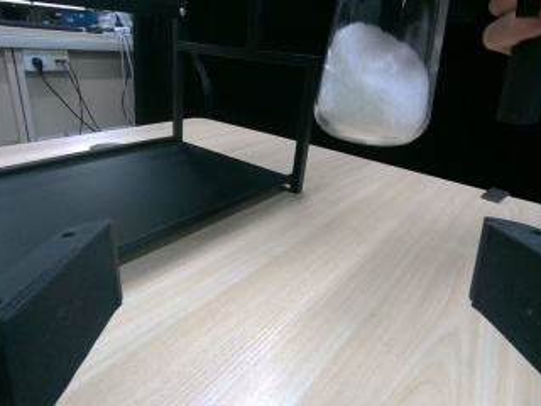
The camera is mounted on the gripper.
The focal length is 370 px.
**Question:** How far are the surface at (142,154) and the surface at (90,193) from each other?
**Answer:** 4.5 inches.

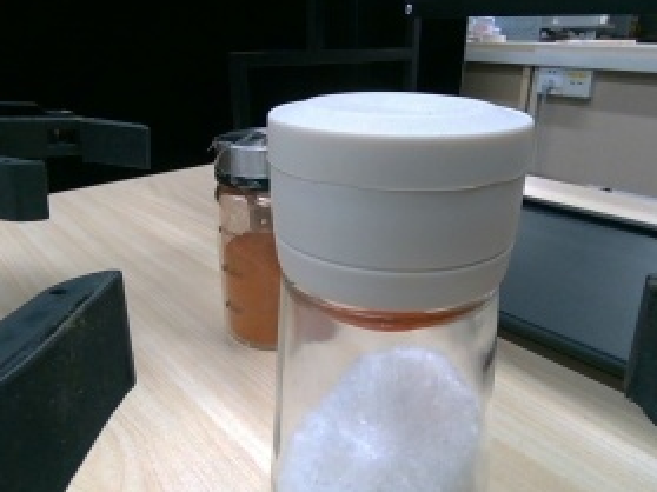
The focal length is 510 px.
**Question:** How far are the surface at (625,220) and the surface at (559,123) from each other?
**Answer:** 55.5 inches.

